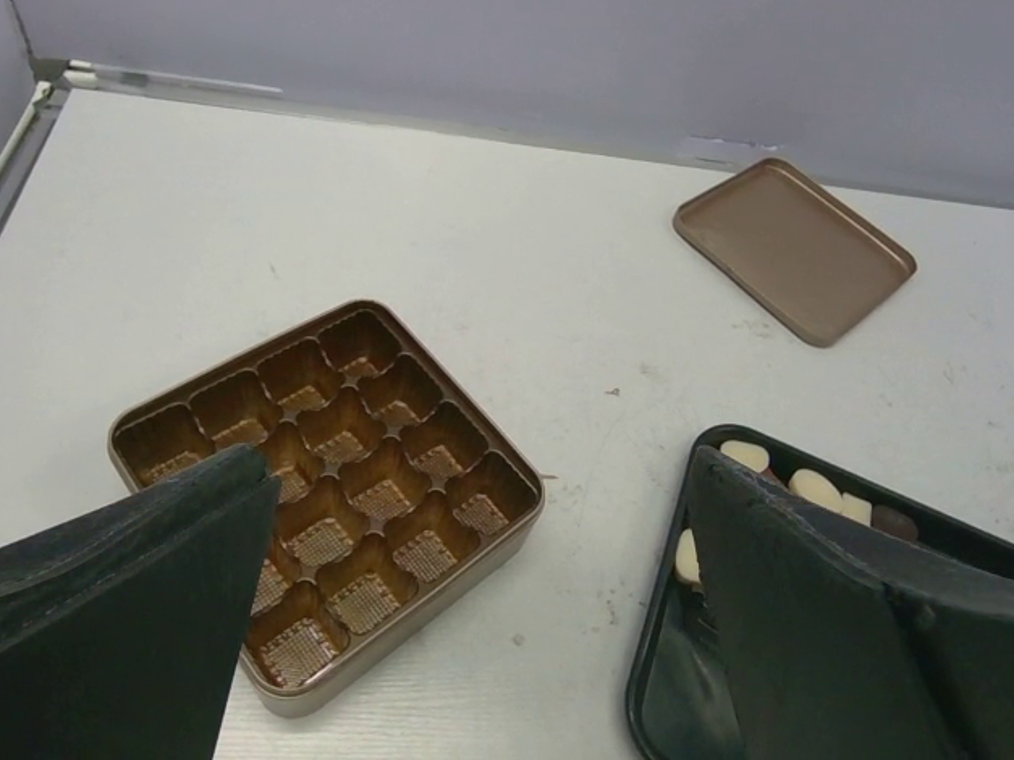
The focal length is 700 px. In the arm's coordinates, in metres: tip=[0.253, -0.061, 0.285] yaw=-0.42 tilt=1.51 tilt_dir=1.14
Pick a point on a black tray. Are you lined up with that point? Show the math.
Black tray: pixel (680, 707)
Going straight down, the gripper lands at: (386, 711)
Offset right in the image: about 0.167 m
Offset up in the image: about 0.010 m
Image right, in the arm's axes = (cos(yaw), sin(yaw)) = (cos(-0.42), sin(-0.42)) = (0.913, -0.408)
Image up, in the arm's axes = (-sin(yaw), cos(yaw)) = (0.408, 0.913)
Move = offset right * image right + offset up * image up = 0.167 * (0.913, -0.408) + 0.010 * (0.408, 0.913) = (0.157, -0.059) m
New position = tip + move = (0.253, -0.061) + (0.157, -0.059) = (0.410, -0.120) m
Distance to move = sqrt(0.157^2 + (-0.059)^2) = 0.168 m
Lined up (within 0.02 m)? 0.168 >= 0.02, so no
